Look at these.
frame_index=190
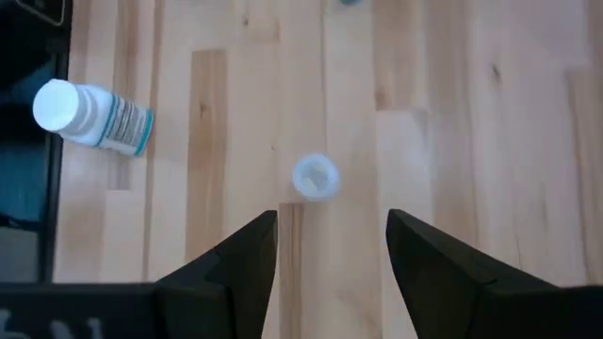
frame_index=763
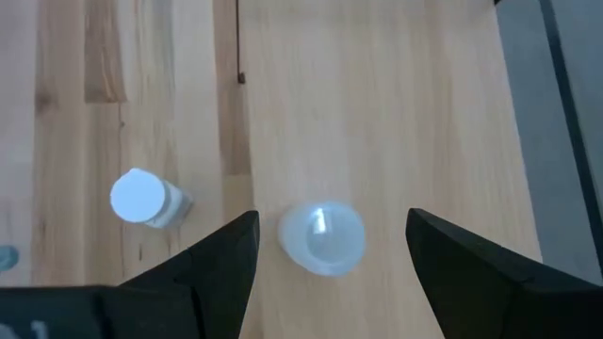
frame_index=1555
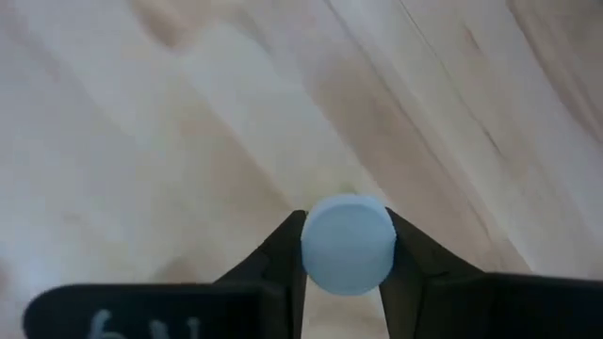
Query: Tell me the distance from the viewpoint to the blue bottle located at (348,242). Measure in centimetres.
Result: 8.3 cm
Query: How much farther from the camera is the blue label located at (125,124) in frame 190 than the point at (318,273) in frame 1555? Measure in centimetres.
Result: 18.3 cm
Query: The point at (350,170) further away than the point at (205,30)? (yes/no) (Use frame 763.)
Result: no
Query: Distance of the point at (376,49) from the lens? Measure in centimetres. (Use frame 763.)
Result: 21.2 cm
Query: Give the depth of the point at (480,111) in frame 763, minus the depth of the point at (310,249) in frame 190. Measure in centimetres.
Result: -4.6 cm
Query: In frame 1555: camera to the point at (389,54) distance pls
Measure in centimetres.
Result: 15.9 cm
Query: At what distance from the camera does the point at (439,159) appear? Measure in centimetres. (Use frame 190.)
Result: 25.7 cm
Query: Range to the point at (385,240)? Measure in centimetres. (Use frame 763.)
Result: 19.3 cm
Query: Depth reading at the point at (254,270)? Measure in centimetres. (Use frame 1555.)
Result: 6.3 cm
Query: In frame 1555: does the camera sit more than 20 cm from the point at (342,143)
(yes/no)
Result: no
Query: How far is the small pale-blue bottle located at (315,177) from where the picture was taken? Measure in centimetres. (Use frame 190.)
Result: 26.4 cm
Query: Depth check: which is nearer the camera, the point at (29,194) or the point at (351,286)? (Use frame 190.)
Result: the point at (351,286)
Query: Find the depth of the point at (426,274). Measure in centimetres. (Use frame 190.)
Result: 7.8 cm
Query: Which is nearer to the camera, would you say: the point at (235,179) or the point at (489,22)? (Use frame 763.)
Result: the point at (489,22)
